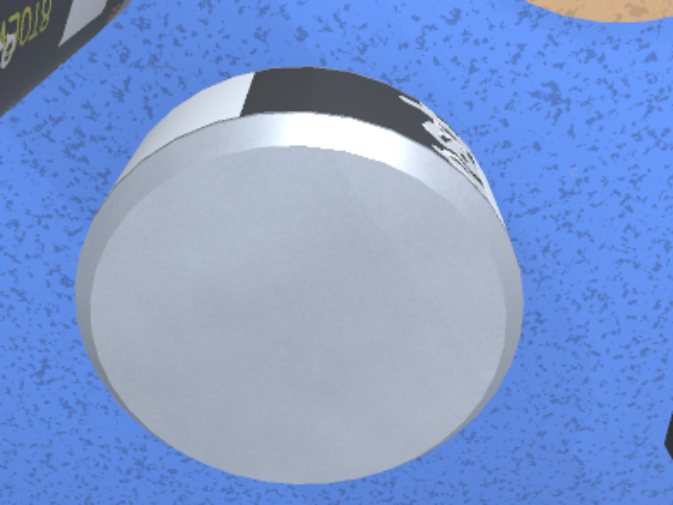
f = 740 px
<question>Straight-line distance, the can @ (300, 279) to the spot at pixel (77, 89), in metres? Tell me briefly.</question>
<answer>Around 0.063 m.</answer>
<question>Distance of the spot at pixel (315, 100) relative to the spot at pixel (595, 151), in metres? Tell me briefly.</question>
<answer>Roughly 0.066 m.</answer>
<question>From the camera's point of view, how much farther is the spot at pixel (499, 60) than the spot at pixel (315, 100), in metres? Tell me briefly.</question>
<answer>Approximately 0.021 m.</answer>
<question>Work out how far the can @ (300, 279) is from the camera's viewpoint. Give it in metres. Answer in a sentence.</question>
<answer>It's about 0.132 m away.</answer>
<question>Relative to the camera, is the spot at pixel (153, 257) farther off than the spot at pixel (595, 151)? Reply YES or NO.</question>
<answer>NO</answer>
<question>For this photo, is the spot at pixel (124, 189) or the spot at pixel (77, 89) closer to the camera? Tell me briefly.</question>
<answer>Going with the spot at pixel (124, 189).</answer>
